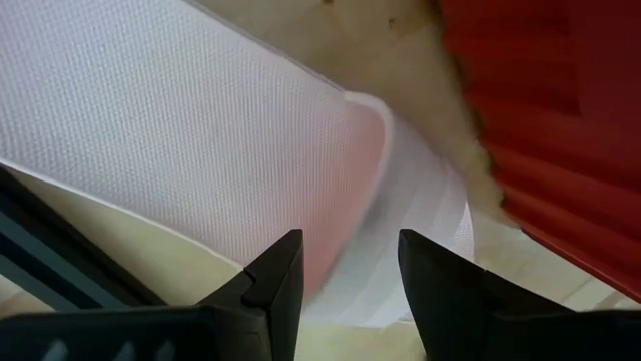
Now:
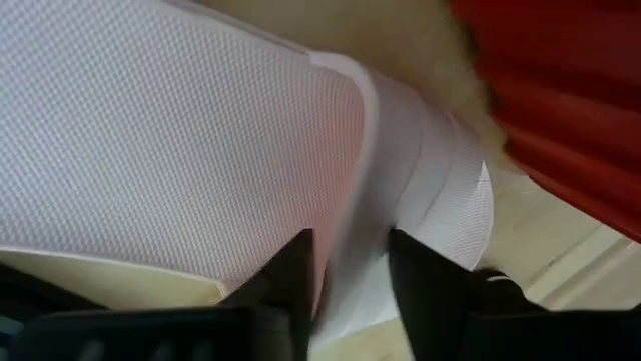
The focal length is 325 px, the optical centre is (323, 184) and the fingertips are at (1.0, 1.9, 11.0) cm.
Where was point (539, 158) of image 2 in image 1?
[529, 212]
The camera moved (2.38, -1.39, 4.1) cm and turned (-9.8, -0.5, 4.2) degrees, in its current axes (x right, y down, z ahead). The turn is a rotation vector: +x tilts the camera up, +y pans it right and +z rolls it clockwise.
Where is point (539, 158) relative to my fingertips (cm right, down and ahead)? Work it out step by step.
In image 1: (529, 212)
Lens distortion: small
With the camera's turn undone = (529, 212) rotated by (9.8, 0.5, -4.2) degrees = (533, 141)
Disparity in y = 141 - 158 = -17 px
Pixels from centre = 141 - 184 = -43 px
Depth = (focal length * move down - pixels from centre * move ahead) / disparity = (325 * (-1.39) - (-43) * 4.1) / (-17) = (-451.75 - (-176.3)) / (-17) = -275.45 / (-17) = 16.2 cm
Right of the camera = (x - centre x) * depth / focal length = (539 - 323) * 16.2 / 325 = 10.8 cm
Down from the camera = (y - centre y) * depth / focal length = (158 - 184) * 16.2 / 325 = -1.3 cm
Offset = (right, down, depth) - fingertips = (10.8, -1.3, 16.2) - (1.0, 1.9, 11.0) = (9.8, -3.2, 5.2) cm
Between the fingers? no
